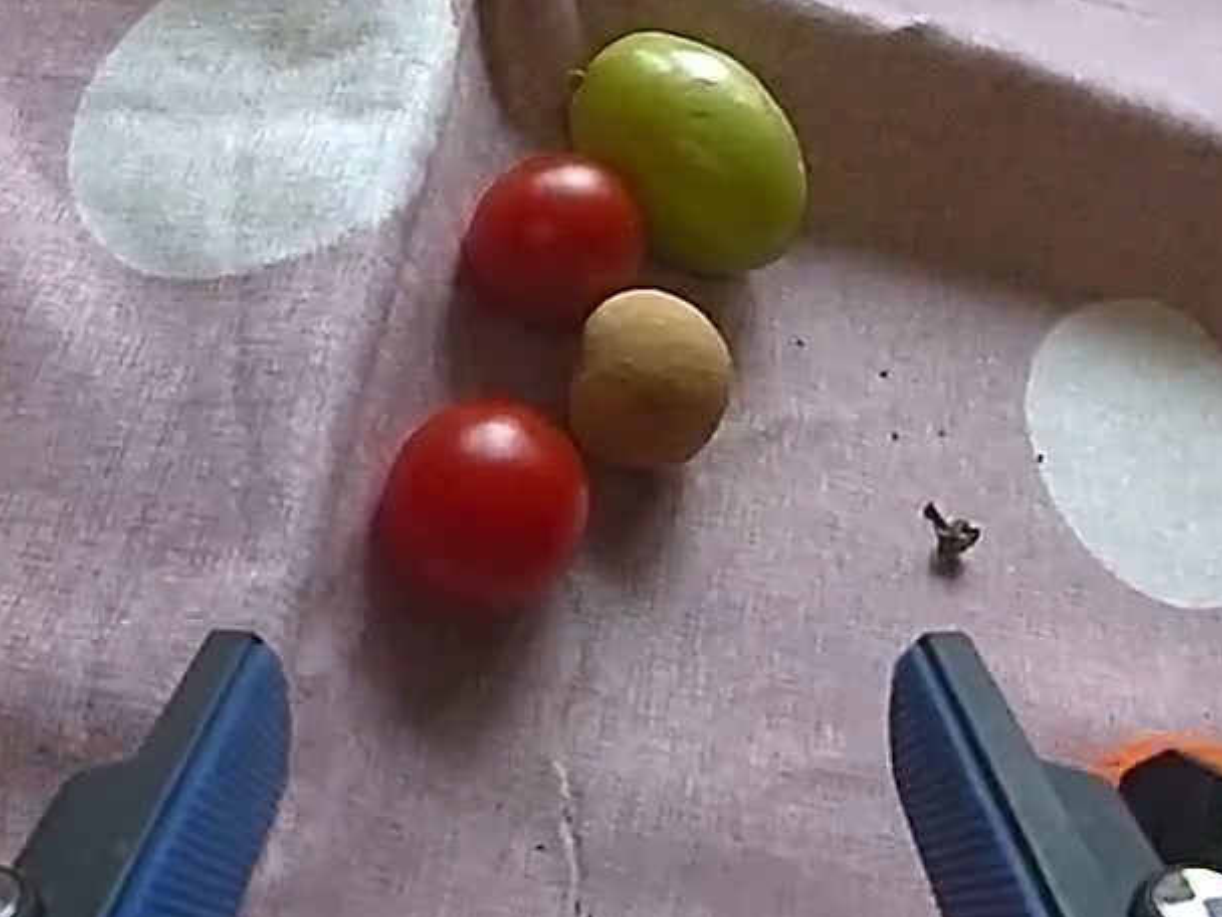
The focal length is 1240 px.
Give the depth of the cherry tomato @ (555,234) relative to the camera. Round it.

19 cm

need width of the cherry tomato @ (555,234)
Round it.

3 cm

